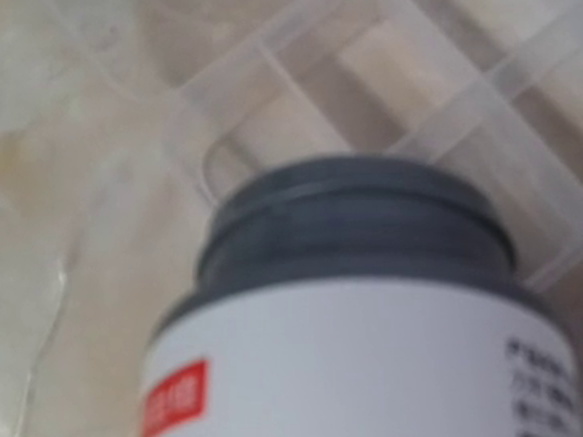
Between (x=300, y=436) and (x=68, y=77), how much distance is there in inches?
4.87

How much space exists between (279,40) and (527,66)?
0.050 metres

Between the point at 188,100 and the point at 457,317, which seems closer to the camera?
the point at 457,317

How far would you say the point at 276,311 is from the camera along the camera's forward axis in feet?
0.260

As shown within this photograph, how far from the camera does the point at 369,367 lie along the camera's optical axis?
0.075 meters

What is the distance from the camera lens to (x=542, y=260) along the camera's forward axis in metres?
0.144

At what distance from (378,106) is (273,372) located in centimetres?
9.1

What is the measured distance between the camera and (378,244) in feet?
0.284

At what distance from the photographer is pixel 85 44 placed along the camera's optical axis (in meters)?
0.176

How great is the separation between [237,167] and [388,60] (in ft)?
0.120

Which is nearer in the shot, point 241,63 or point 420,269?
point 420,269

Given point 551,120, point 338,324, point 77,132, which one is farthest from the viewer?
point 77,132

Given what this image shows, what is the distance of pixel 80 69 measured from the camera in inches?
6.86

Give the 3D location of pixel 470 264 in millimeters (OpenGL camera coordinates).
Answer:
(19, -5, -86)

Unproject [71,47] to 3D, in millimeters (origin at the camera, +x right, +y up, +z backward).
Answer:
(-48, 38, -177)

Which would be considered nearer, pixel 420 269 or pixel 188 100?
pixel 420 269

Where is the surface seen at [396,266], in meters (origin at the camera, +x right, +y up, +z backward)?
(0.010, -0.005, -0.081)

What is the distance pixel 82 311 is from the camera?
6.27 inches

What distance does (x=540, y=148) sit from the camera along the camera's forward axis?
0.149 m

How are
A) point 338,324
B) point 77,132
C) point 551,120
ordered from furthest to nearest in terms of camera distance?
point 77,132
point 551,120
point 338,324

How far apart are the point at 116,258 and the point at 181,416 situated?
0.280 ft

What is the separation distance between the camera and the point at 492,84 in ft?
0.506
